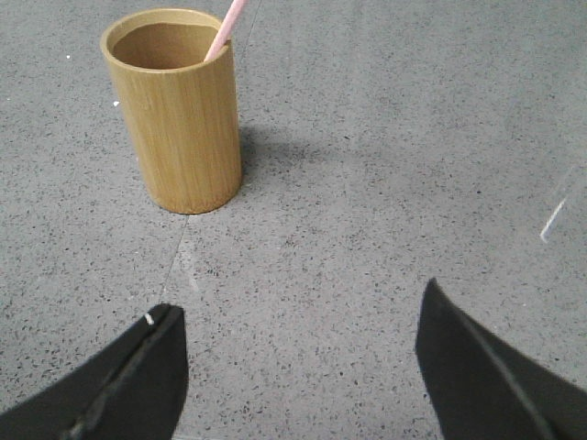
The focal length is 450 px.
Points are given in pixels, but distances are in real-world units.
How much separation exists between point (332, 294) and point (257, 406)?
0.296 feet

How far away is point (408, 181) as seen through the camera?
39.5 centimetres

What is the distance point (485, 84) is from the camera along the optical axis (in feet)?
1.608

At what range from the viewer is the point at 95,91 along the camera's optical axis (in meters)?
0.471

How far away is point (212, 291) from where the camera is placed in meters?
0.321

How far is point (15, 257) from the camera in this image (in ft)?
1.107

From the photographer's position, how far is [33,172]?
1.289 feet

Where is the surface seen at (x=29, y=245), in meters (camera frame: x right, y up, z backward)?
(-0.197, -0.027, -0.345)

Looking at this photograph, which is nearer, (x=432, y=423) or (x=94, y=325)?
(x=432, y=423)

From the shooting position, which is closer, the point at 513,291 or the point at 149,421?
the point at 149,421

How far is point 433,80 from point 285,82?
16.1 centimetres

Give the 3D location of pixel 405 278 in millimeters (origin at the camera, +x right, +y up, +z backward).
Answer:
(84, -50, -330)

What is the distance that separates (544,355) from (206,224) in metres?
0.254

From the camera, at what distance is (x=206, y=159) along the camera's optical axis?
32.8cm

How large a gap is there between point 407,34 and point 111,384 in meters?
0.564

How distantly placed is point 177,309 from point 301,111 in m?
0.370

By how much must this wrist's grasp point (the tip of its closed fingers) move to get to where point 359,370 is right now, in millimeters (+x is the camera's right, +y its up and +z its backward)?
(40, -70, -170)

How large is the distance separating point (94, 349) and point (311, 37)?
42.2cm

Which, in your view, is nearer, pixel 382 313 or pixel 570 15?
pixel 382 313

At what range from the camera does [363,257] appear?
0.342m

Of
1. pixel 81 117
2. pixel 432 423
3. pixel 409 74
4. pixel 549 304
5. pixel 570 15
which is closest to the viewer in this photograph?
pixel 432 423

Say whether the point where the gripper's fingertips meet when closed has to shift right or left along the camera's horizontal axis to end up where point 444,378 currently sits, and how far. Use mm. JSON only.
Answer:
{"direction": "right", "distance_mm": 30}

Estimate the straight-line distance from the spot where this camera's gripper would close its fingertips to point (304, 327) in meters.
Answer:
0.194

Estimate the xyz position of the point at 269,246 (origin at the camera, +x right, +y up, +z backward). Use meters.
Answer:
(-0.016, -0.028, -0.347)

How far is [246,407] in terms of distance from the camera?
0.271 m

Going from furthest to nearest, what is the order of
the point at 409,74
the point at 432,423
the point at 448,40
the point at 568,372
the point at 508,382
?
the point at 448,40
the point at 409,74
the point at 568,372
the point at 432,423
the point at 508,382

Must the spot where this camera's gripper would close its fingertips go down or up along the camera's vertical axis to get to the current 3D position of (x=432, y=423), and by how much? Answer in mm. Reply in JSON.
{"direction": "down", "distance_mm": 93}
